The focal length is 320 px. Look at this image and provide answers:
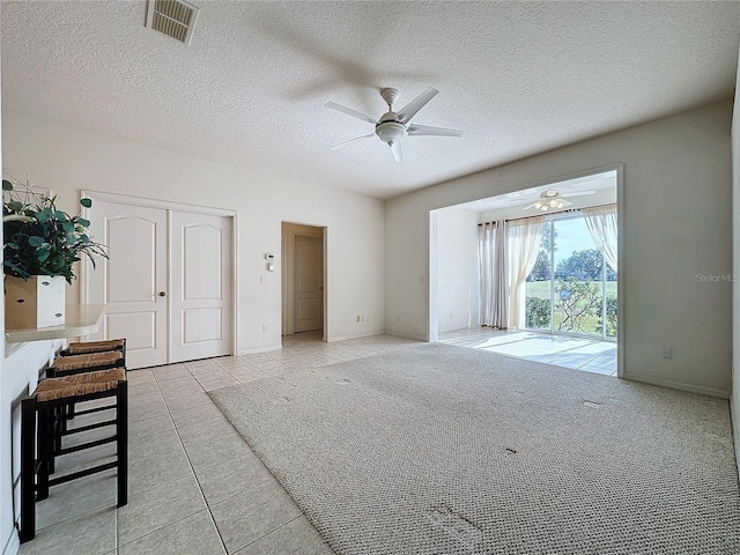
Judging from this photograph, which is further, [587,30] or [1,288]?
[587,30]

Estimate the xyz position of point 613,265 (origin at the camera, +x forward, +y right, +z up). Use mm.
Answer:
(5840, 4506, 225)

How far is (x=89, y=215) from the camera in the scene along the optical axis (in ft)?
12.0

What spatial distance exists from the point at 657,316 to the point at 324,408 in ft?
11.8

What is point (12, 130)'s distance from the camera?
125 inches

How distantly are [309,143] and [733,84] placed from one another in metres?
4.00

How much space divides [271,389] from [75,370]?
162 centimetres

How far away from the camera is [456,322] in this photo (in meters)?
7.27

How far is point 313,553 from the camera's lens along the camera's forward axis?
1.35 m

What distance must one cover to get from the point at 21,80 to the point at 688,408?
6.30 m

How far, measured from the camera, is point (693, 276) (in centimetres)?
314

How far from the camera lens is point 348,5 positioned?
1.93 meters

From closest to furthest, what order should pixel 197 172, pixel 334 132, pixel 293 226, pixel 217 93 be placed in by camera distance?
pixel 217 93, pixel 334 132, pixel 197 172, pixel 293 226

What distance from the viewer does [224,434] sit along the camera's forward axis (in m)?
2.37

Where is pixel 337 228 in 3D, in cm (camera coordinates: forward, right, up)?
(589, -61, 92)

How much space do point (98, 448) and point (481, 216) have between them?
25.2ft

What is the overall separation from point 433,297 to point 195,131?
4354 millimetres

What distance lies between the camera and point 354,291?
6188 millimetres

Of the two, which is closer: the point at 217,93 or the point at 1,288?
the point at 1,288

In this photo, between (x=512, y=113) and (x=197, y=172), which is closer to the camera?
(x=512, y=113)

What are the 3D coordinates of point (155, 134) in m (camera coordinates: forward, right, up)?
(3.65, -2.48, 1.65)

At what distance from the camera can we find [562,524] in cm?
147

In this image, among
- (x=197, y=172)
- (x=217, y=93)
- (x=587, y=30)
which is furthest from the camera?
(x=197, y=172)
